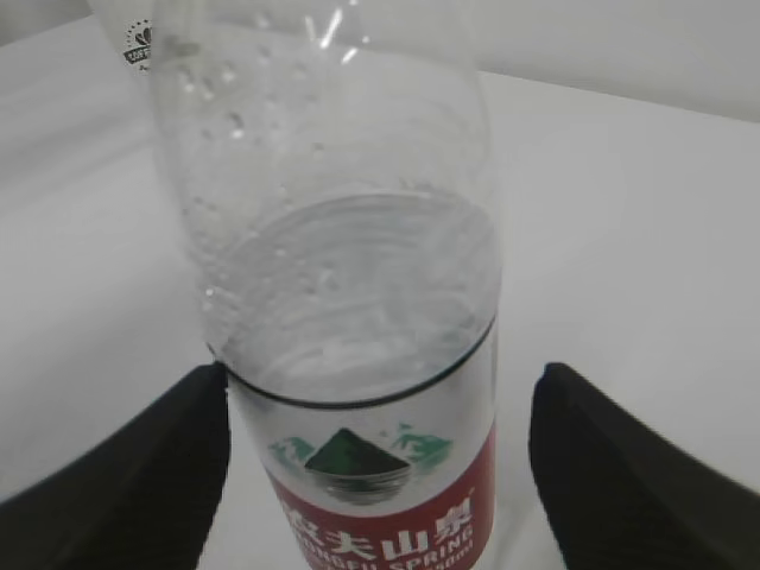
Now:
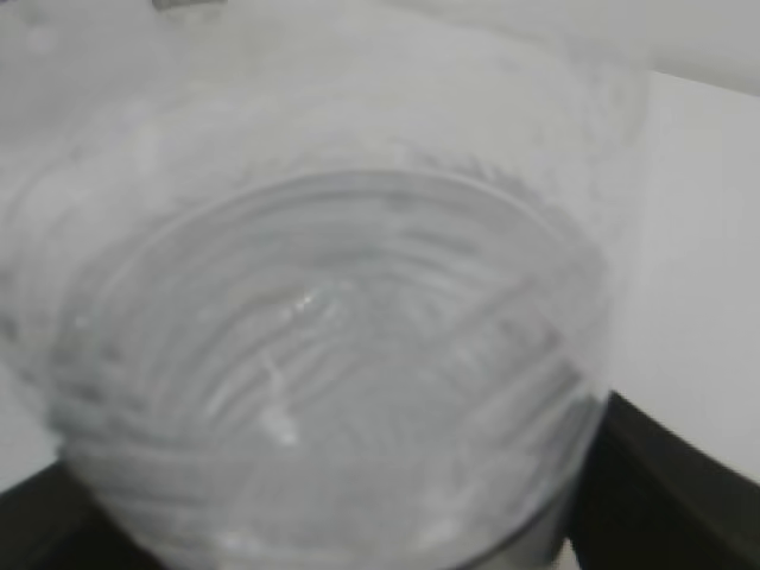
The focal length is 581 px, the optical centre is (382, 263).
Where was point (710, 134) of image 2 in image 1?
[620, 139]
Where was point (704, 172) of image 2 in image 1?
[618, 170]
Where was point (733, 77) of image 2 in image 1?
[636, 90]
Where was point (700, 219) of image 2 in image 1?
[616, 208]
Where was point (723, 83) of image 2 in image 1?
[629, 95]
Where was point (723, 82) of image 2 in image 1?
[629, 94]
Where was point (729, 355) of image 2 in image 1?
[645, 309]
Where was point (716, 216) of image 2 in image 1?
[629, 205]
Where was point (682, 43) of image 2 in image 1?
[592, 64]
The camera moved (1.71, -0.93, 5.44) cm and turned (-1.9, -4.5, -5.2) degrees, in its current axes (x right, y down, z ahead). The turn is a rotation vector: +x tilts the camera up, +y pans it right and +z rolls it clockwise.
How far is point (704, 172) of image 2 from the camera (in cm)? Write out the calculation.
Match in image 1: (618, 170)
Lens distortion: small
With the camera's turn undone = (618, 170) rotated by (1.9, 4.5, 5.2) degrees = (683, 171)
Disparity in x = 683 - 704 = -21 px
Pixels from centre = 683 - 382 = 301 px
Depth = (focal length · move right - pixels from centre · move ahead) / disparity = (581 · 1.71 - 301 · 5.44) / (-21) = (993.51 - 1637.44) / (-21) = -643.93 / (-21) = 30.7 cm
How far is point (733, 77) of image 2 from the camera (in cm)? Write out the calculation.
Match in image 1: (636, 90)
Lens distortion: small
With the camera's turn undone = (636, 90) rotated by (1.9, 4.5, 5.2) degrees = (712, 89)
Disparity in x = 712 - 733 = -21 px
Pixels from centre = 712 - 382 = 330 px
Depth = (focal length · move right - pixels from centre · move ahead) / disparity = (581 · 1.71 - 330 · 5.44) / (-21) = (993.51 - 1795.2) / (-21) = -801.69 / (-21) = 38.2 cm
